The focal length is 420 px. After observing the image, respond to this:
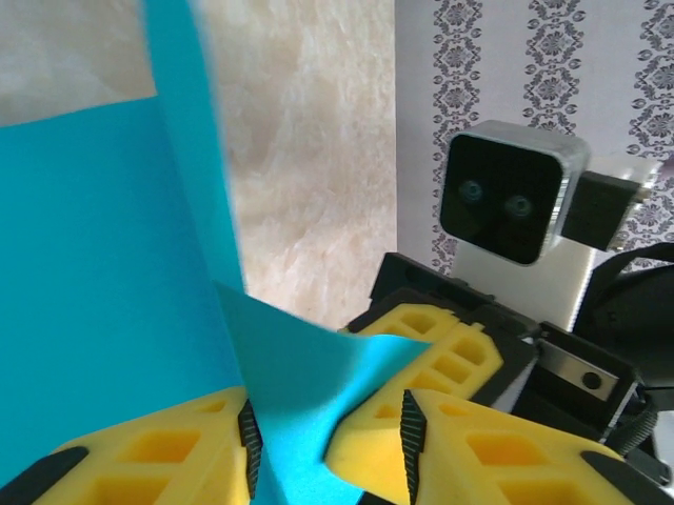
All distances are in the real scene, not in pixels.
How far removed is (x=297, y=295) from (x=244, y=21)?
22.5 cm

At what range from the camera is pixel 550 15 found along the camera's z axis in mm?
561

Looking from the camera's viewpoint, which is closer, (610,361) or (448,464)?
(448,464)

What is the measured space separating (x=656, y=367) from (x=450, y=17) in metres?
0.590

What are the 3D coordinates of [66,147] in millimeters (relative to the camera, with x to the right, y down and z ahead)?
(-120, -50, 187)

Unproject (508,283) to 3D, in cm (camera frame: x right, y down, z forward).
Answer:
(7.3, 1.1, 16.9)

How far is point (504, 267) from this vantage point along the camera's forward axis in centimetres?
16.7

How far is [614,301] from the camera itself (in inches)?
7.83

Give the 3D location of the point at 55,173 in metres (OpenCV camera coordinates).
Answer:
(-0.123, -0.037, 0.184)

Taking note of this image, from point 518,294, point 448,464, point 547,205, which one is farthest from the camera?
point 518,294

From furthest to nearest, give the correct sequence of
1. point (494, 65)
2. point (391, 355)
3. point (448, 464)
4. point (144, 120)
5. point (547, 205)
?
point (494, 65) > point (144, 120) > point (547, 205) > point (391, 355) > point (448, 464)

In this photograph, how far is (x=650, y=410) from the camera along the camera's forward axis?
0.206 meters

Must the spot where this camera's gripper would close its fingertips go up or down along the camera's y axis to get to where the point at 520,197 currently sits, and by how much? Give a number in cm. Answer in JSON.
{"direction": "up", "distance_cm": 5.4}

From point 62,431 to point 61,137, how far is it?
0.448 feet

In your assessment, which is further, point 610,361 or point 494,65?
point 494,65

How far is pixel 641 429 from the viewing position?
211 mm

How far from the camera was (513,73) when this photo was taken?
1.952 ft

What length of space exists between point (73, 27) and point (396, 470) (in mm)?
224

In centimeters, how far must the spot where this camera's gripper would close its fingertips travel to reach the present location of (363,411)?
1.9

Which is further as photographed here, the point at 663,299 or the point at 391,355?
the point at 663,299

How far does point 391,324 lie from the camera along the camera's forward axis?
14.0 cm

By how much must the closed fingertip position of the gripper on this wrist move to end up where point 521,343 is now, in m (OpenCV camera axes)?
(0.062, -0.005, 0.042)

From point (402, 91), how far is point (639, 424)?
22.70 inches

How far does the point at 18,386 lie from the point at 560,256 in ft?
0.742

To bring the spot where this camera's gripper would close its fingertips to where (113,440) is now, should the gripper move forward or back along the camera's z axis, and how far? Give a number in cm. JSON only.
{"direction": "back", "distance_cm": 2.8}

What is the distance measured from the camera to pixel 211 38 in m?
0.265

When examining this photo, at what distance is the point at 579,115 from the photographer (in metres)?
0.573
